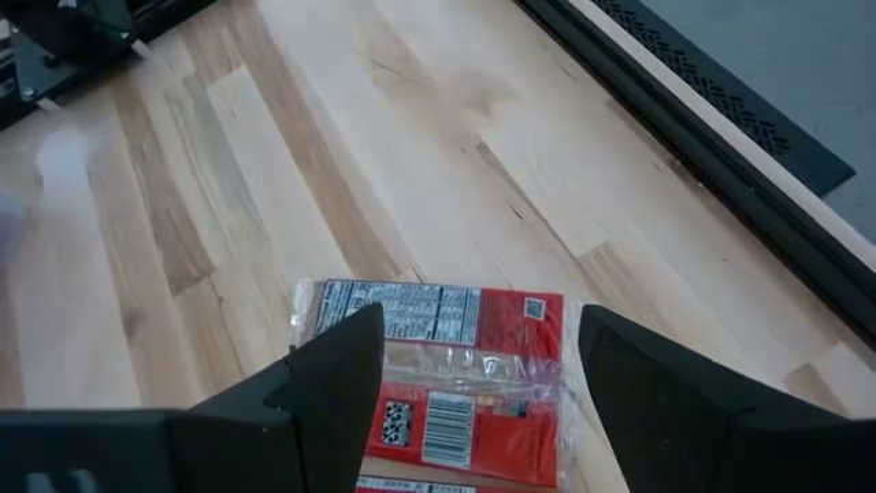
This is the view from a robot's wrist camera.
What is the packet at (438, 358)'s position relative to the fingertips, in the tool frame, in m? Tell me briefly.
0.012 metres to the left, 0.102 metres down and 0.134 metres forward.
